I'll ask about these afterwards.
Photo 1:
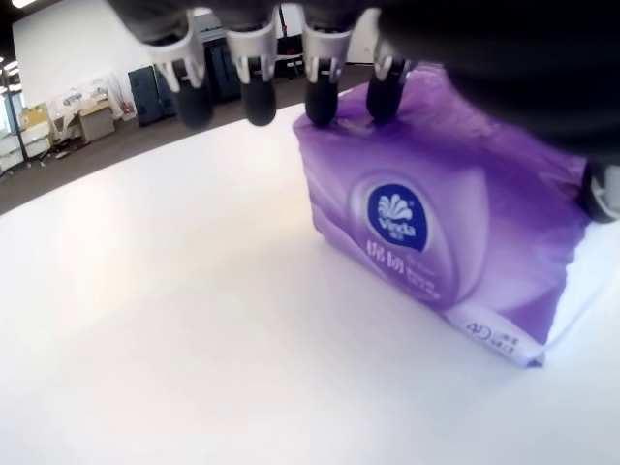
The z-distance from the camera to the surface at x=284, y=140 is 0.4 metres.
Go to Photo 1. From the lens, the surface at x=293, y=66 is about 5.3 metres away.
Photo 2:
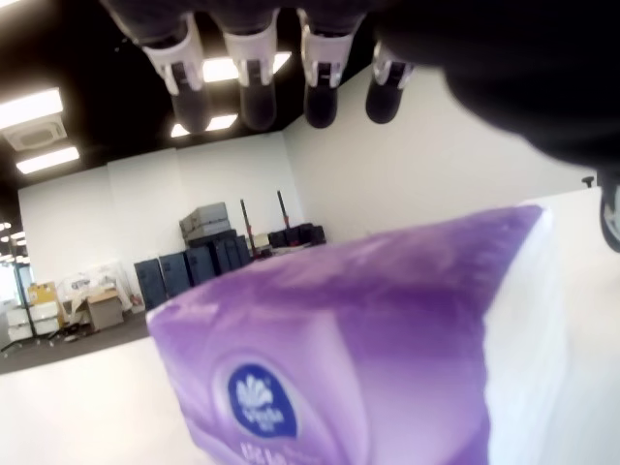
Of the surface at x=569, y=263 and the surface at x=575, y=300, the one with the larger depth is the surface at x=569, y=263.
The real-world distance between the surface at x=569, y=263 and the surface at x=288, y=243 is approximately 6.0 metres.
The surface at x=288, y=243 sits 6.2 metres from the camera.
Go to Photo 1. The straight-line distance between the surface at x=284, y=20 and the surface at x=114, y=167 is 6.1 metres.
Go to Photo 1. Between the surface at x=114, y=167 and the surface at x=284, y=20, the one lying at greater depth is the surface at x=284, y=20.
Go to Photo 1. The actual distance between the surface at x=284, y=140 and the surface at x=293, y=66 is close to 5.5 metres.
